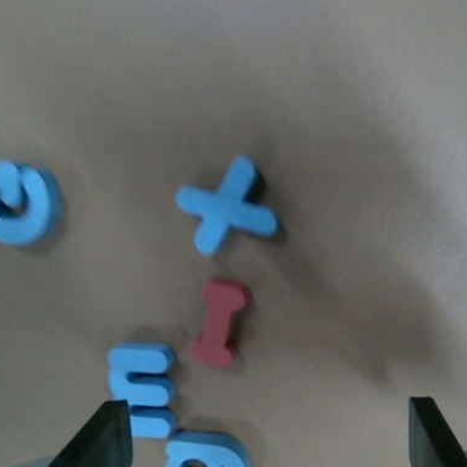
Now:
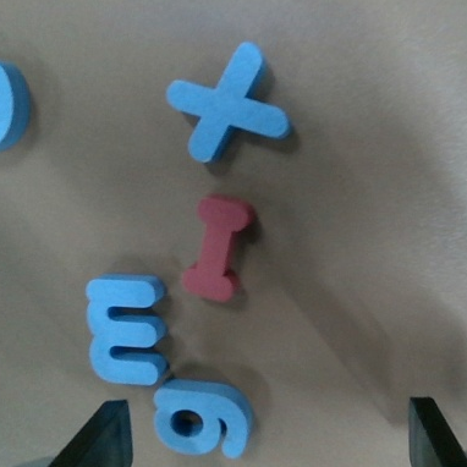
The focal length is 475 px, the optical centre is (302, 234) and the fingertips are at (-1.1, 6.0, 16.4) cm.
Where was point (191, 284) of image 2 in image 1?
[197, 352]
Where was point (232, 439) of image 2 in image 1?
out of view
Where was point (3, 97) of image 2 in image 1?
[39, 197]
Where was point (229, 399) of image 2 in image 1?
[229, 449]
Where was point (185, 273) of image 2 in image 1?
[192, 343]
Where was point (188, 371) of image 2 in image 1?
[195, 424]
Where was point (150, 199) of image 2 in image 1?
[163, 282]
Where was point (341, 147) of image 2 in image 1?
[322, 236]
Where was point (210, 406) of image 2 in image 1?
[214, 455]
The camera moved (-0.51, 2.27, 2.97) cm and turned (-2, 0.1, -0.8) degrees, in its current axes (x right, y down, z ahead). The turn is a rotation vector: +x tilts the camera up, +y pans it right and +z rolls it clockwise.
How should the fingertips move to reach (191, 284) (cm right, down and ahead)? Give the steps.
In image 1: (197, 352)
Lens distortion: small
With the camera's turn undone = (197, 352) rotated by (2, -0.1, 0.8) degrees = (195, 333)
Disparity in y = 333 - 284 = 49 px
Pixels from centre = 333 - 234 = 99 px
Depth = (focal length * move down - pixels from centre * move ahead) / disparity = (475 * 2.27 - 99 * 2.97) / 49 = (1078.25 - 294.03) / 49 = 784.22 / 49 = 16.0 cm
Right of the camera = (x - centre x) * depth / focal length = (191 - 302) * 16.0 / 475 = -3.7 cm
Down from the camera = (y - centre y) * depth / focal length = (284 - 234) * 16.0 / 475 = 1.7 cm
Offset = (right, down, depth) - fingertips = (-3.7, 1.7, 16.0) - (-1.1, 6.0, 16.4) = (-2.6, -4.3, -0.4) cm
Is that point where the fingertips would close? no
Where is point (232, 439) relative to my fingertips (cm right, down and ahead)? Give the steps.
In image 1: out of view, so can't triangulate
Depth ≈ 15.8 cm
Right of the camera = (x - centre x) * depth / focal length = (232 - 302) * 15.8 / 475 = -2.3 cm
Down from the camera = (y - centre y) * depth / focal length = (439 - 234) * 15.8 / 475 = 6.8 cm
Offset = (right, down, depth) - fingertips = (-2.3, 6.8, 15.8) - (-1.1, 6.0, 16.4) = (-1.2, 0.8, -0.6) cm
Is that point where the fingertips would close? yes
